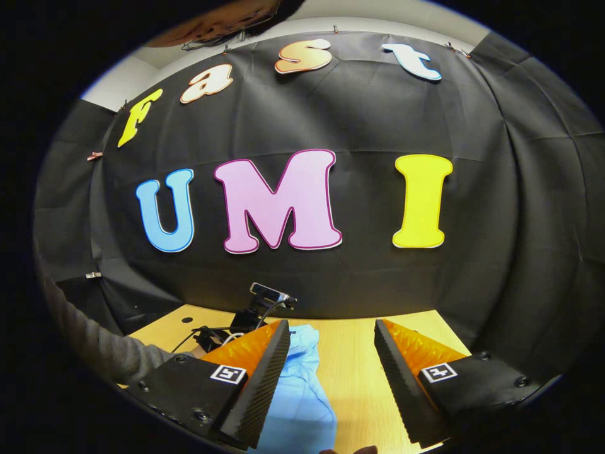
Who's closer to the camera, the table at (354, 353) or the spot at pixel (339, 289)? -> the table at (354, 353)
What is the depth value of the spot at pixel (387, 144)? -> 44.3cm
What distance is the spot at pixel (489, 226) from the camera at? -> 42.9cm
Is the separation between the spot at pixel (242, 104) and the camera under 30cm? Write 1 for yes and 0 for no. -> 0
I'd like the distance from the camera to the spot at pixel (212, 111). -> 49.5cm
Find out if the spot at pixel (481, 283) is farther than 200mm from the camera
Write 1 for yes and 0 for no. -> 1
